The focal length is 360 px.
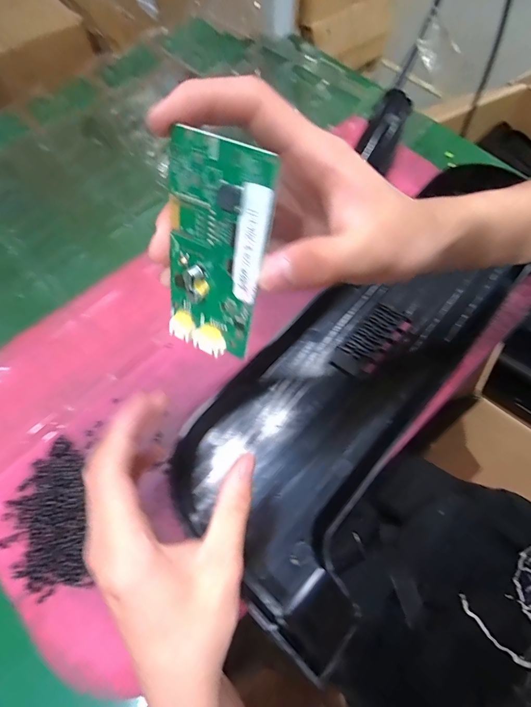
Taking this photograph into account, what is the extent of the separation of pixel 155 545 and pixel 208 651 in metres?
0.059

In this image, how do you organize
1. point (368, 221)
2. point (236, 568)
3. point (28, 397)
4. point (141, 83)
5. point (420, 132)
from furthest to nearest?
point (141, 83)
point (420, 132)
point (28, 397)
point (236, 568)
point (368, 221)

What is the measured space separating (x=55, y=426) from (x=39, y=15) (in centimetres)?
184.5

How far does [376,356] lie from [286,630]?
24.0cm

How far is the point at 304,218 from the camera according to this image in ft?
0.623

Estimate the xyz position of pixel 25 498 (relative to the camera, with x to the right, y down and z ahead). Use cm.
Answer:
(-20.3, 12.3, 30.3)

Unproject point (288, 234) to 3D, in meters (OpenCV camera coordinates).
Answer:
(0.013, -0.066, 0.198)

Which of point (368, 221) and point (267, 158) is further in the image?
point (368, 221)

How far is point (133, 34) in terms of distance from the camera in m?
1.175

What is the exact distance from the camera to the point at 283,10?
546 mm

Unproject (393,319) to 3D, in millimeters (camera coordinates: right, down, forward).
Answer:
(132, -34, 367)

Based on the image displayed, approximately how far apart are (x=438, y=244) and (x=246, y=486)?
162 mm

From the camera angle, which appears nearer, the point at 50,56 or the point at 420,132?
the point at 420,132

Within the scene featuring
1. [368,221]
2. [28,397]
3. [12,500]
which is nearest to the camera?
[368,221]

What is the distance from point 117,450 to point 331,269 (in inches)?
5.26

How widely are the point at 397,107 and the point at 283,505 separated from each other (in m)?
0.416

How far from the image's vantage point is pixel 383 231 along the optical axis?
0.518 feet

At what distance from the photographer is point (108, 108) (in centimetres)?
53.9

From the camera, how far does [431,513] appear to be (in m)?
0.448

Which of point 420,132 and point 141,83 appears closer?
point 420,132

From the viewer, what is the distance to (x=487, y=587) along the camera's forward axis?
15.08 inches

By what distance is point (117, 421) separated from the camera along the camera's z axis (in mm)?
186

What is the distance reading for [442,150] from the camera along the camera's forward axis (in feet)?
1.593
